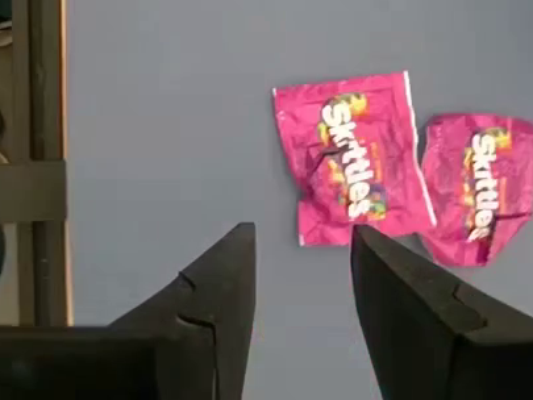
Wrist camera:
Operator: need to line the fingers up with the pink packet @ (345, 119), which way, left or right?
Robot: right
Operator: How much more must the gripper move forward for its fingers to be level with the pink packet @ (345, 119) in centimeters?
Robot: 10 centimeters
